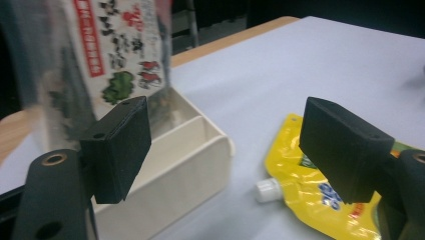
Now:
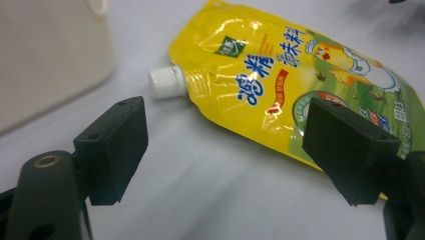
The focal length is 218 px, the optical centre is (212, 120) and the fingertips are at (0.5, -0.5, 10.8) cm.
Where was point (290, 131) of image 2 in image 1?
[374, 234]
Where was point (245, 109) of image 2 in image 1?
[330, 213]
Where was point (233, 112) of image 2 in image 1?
[320, 215]
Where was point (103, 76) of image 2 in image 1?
[222, 186]
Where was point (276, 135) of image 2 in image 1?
[361, 238]
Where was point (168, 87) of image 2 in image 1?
[270, 193]
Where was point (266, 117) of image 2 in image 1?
[349, 221]
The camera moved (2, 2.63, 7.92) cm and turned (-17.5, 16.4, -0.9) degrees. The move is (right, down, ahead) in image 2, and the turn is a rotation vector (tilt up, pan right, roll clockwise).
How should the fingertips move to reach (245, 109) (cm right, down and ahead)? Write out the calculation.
Same point in image 1: (330, 213)
Lens distortion: small
With the camera's turn undone = (330, 213) rotated by (17.5, -16.4, 0.9) degrees = (252, 137)
Parallax in y = 137 - 109 = 28 px
Pixels from centre = 137 - 120 = 17 px
Depth = (focal length * move down - pixels from centre * move ahead) / parallax = (218 * 2.63 - 17 * 7.92) / 28 = (573.34 - 134.64) / 28 = 438.7 / 28 = 15.7 cm
Right of the camera = (x - centre x) * depth / focal length = (245 - 212) * 15.7 / 218 = 2.4 cm
Down from the camera = (y - centre y) * depth / focal length = (109 - 120) * 15.7 / 218 = -0.8 cm
From the fingertips = (right, down, depth) - fingertips = (2.4, -0.8, 15.7) - (0.5, -0.5, 10.8) = (1.9, -0.3, 4.9) cm
Between the fingers? no
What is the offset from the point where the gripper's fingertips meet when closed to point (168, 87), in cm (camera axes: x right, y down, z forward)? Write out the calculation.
Same point in image 1: (270, 193)
Lens distortion: small
With the camera's turn undone = (270, 193) rotated by (17.5, -16.4, 0.9) degrees = (204, 123)
Parallax in x = 204 - 168 = 36 px
Pixels from centre = 204 - 212 = -8 px
Depth = (focal length * move right - pixels from centre * move ahead) / parallax = (218 * 2 - (-8) * 7.92) / 36 = (436 - (-63.36)) / 36 = 499.36 / 36 = 13.9 cm
Right of the camera = (x - centre x) * depth / focal length = (168 - 212) * 13.9 / 218 = -2.8 cm
Down from the camera = (y - centre y) * depth / focal length = (87 - 120) * 13.9 / 218 = -2.1 cm
From the fingertips = (right, down, depth) - fingertips = (-2.8, -2.1, 13.9) - (0.5, -0.5, 10.8) = (-3.3, -1.6, 3.1) cm
Between the fingers? no
